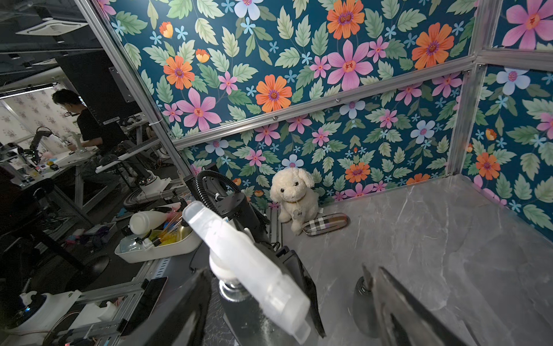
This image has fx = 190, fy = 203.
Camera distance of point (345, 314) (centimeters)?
49 cm.
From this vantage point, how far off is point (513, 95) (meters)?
0.52 m.
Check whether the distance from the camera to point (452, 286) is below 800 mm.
Yes.
